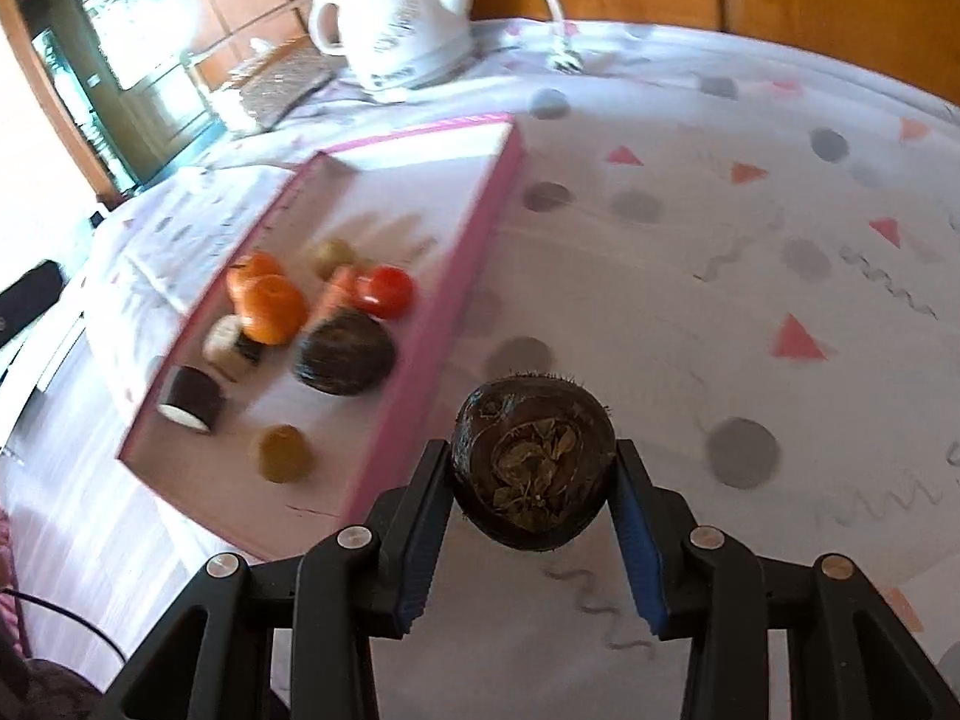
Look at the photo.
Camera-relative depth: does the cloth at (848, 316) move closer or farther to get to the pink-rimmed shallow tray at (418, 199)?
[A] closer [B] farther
B
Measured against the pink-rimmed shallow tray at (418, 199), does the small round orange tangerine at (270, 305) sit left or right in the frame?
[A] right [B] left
B
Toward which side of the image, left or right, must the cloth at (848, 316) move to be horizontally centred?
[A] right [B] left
B
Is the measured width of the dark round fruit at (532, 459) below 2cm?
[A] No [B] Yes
A
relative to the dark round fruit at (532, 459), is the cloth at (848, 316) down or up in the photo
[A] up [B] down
A
